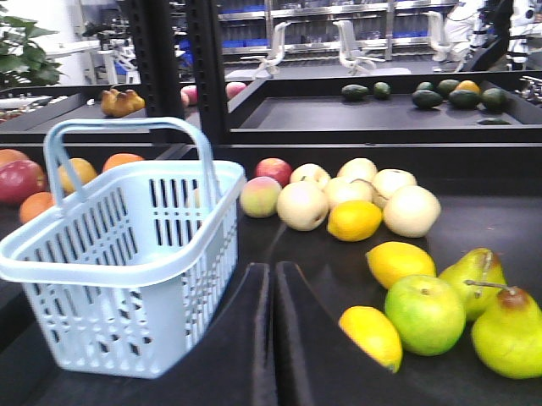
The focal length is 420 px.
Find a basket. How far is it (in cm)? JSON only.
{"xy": [123, 268], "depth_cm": 35.5}
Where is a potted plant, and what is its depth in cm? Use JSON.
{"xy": [25, 65], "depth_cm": 262.6}
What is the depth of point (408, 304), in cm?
43.1
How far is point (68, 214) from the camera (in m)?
0.496
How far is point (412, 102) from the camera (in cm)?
147.6
